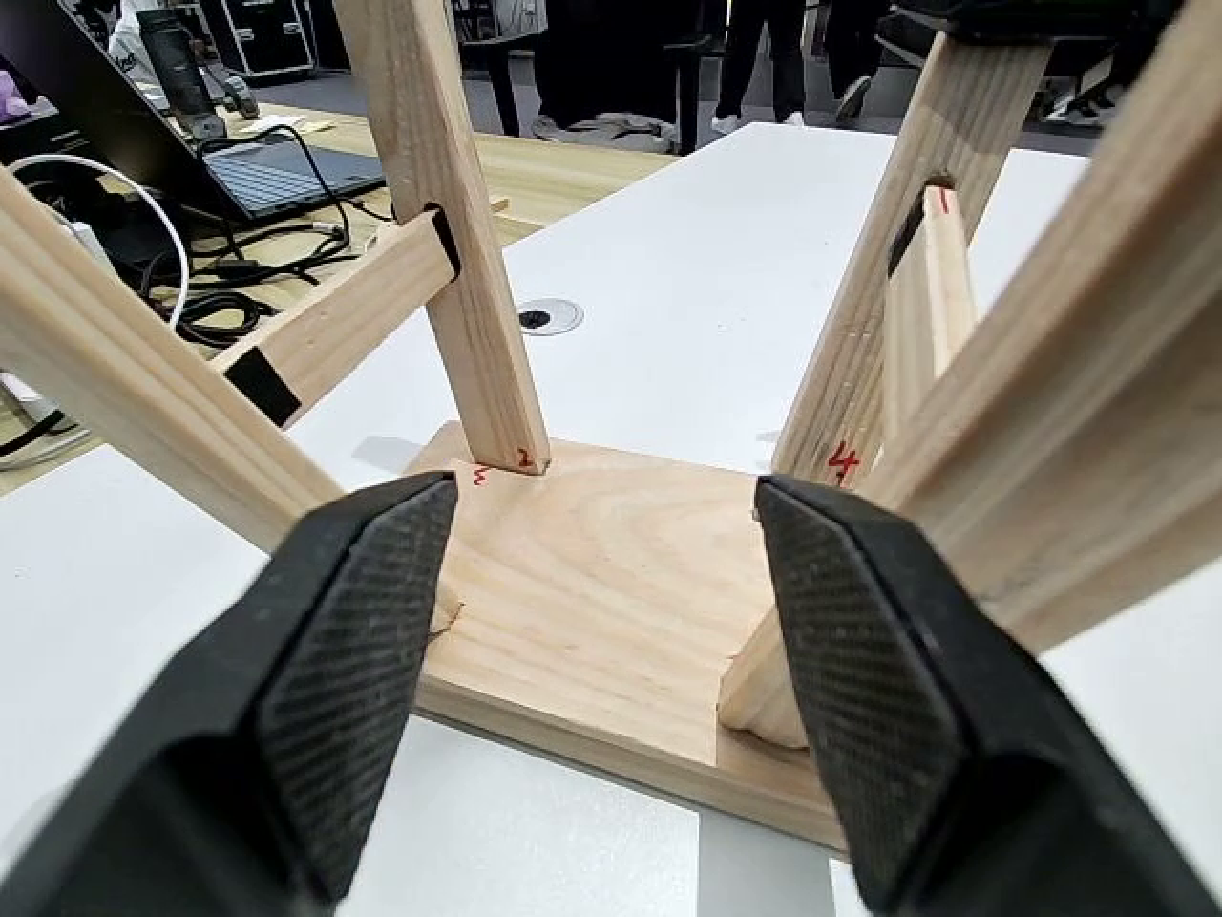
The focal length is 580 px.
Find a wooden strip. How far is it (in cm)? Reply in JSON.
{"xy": [79, 335], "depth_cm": 9.0}
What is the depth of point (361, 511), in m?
0.075
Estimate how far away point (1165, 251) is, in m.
0.063
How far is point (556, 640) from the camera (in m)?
0.204
